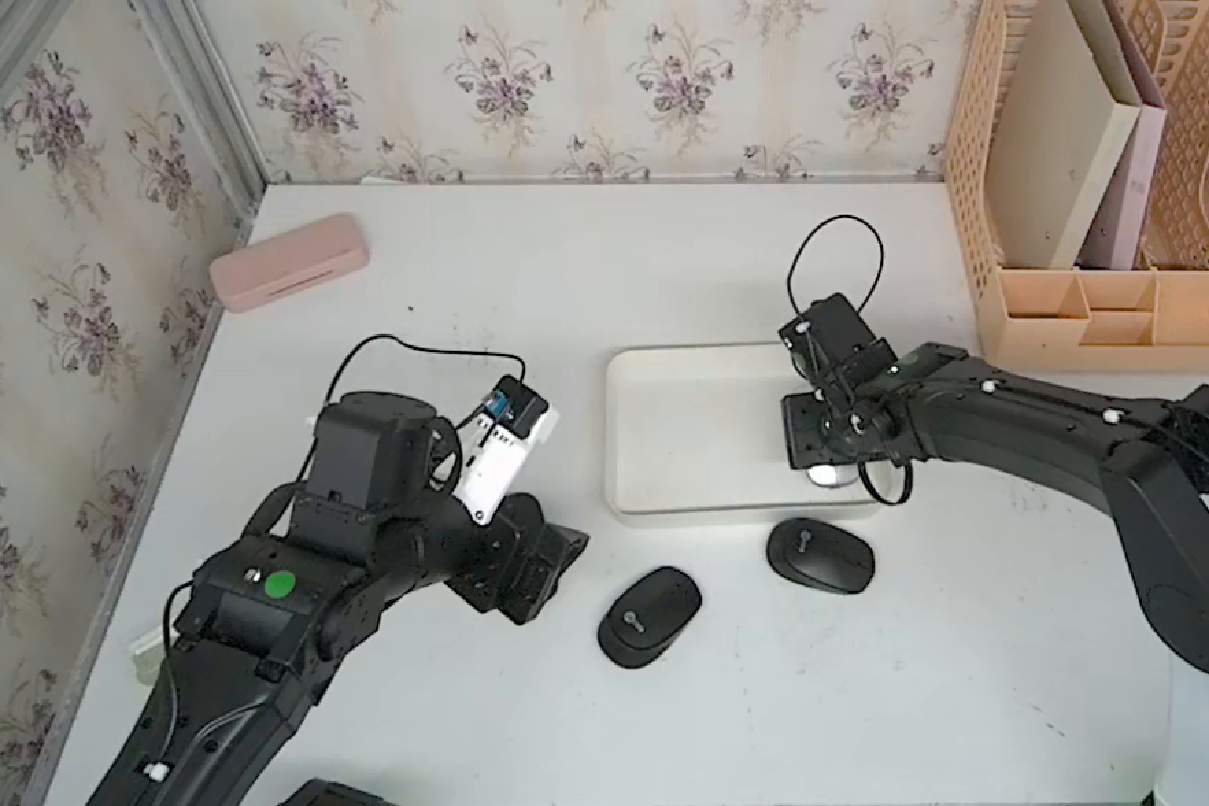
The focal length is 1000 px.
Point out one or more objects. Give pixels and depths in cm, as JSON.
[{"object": "pink pencil case", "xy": [267, 267], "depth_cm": 111.5}, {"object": "pink folder", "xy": [1117, 240], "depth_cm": 100.6}, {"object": "beige folder", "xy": [1063, 110], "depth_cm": 100.9}]
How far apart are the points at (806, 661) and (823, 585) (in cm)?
6.6
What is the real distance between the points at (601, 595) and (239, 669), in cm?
44.6
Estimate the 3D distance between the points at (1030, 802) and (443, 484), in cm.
52.8
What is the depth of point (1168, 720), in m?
0.614
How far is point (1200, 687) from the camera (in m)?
0.561
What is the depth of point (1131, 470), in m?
0.514
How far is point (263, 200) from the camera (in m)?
1.217
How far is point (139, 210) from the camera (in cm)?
103.8
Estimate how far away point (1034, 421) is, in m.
0.600
